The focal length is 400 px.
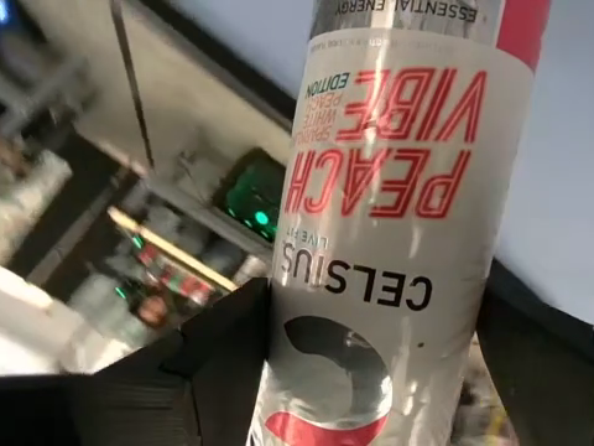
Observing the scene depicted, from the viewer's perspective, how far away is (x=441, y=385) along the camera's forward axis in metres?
0.081

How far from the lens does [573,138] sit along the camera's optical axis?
0.174m

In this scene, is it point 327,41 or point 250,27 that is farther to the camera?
point 250,27

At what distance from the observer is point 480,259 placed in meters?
0.080

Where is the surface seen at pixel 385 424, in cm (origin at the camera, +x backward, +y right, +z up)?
(-7.9, 1.8, -4.1)

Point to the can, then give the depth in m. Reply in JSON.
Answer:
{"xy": [400, 212], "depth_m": 0.073}

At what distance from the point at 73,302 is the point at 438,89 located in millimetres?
3656

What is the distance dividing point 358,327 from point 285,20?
8.21 inches

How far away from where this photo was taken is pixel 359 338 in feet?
0.252

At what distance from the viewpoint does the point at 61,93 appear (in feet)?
8.917

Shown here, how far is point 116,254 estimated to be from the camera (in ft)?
10.830

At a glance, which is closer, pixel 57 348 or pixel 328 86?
pixel 328 86

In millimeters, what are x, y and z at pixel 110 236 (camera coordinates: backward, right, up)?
(-3305, -1459, -104)

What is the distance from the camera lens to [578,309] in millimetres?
307

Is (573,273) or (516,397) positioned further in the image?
(573,273)

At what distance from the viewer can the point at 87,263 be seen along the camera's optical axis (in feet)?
10.683

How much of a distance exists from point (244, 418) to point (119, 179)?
3488 millimetres

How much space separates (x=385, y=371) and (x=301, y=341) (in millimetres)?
18
